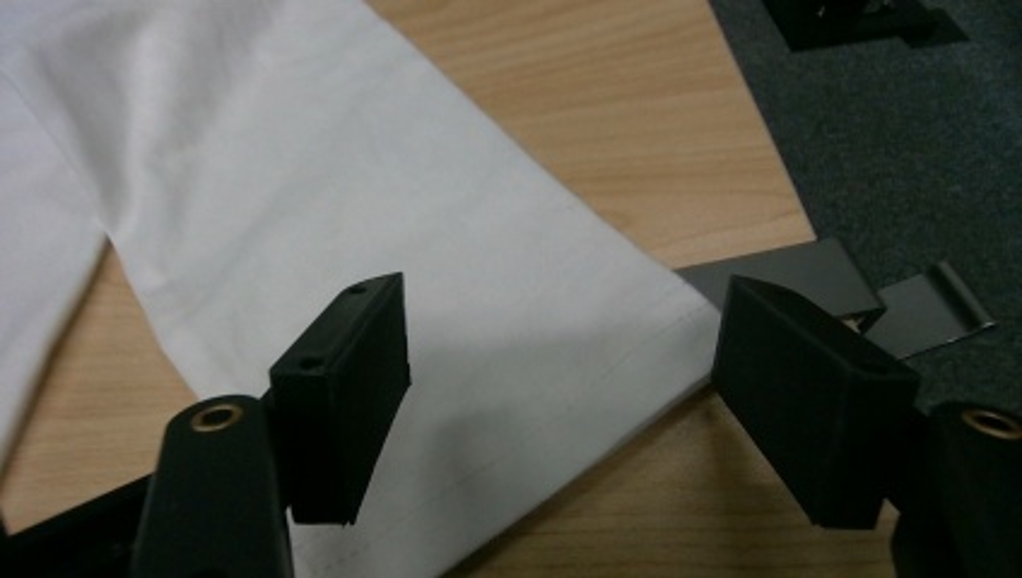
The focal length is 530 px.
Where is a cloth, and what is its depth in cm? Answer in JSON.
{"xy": [283, 162], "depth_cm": 16.7}
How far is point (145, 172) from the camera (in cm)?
17.6
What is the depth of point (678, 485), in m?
0.105
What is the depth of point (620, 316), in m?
0.121
